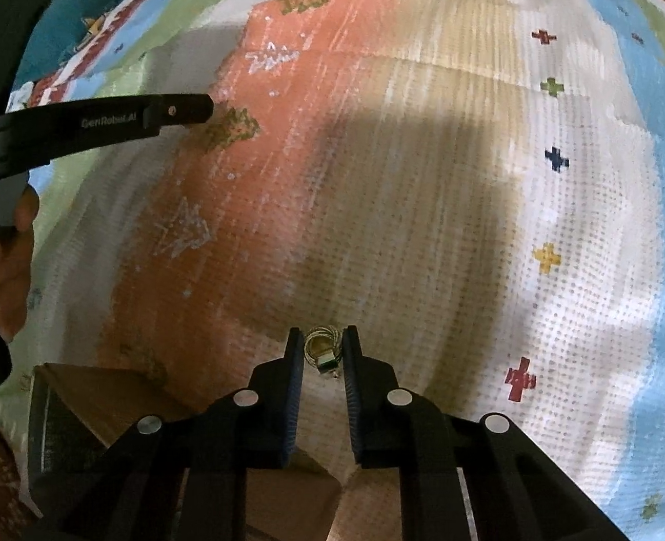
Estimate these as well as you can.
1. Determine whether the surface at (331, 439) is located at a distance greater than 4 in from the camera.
yes
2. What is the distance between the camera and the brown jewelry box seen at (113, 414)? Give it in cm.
9.4 cm
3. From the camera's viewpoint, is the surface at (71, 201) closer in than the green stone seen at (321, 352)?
no
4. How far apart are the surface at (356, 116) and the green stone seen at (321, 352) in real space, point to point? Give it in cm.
12.4 cm
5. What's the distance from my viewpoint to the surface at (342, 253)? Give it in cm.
14.5 cm
